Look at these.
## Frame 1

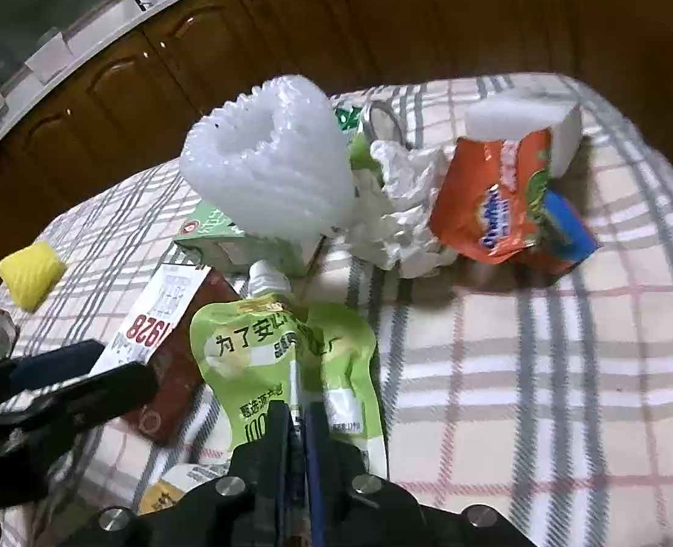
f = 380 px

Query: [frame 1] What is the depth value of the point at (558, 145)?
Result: 13.7 cm
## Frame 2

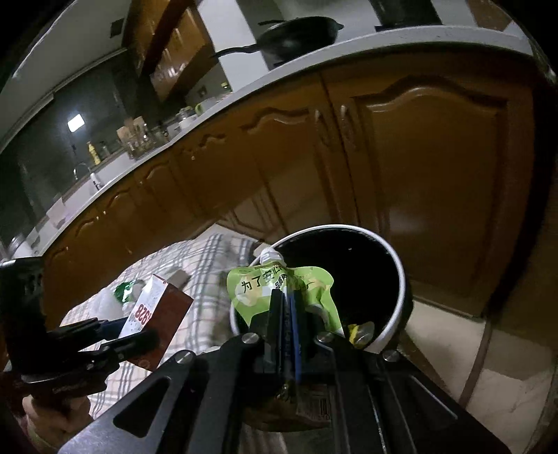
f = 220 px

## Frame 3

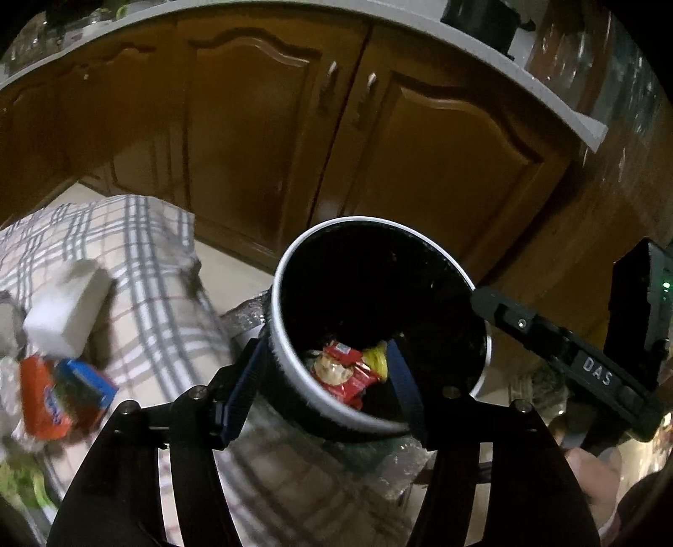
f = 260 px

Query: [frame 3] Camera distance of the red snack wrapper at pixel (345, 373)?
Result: 28.7 cm
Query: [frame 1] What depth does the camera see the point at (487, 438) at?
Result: 10.8 cm
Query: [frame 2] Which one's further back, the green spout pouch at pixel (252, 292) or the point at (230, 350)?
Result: The green spout pouch at pixel (252, 292)
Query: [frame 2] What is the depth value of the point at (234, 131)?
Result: 73.0 cm
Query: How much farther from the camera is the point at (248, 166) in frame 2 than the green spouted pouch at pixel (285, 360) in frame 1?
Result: 68.9 cm
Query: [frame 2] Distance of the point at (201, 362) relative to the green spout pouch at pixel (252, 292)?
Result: 7.4 cm
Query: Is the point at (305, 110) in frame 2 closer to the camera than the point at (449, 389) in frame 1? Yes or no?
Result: No
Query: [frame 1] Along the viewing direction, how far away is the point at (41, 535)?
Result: 12.3 cm
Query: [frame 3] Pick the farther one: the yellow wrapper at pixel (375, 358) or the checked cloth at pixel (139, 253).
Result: The yellow wrapper
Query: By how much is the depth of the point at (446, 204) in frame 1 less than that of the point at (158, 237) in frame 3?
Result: 8.8 cm
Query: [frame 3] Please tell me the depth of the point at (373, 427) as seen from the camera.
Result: 14.3 cm
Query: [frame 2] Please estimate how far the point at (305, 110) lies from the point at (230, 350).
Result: 55.1 cm
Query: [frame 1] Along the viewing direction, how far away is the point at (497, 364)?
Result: 12.5 cm
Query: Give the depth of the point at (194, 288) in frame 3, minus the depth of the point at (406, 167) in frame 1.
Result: 7.1 cm
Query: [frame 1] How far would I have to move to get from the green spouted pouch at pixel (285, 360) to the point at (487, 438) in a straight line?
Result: 7.8 cm
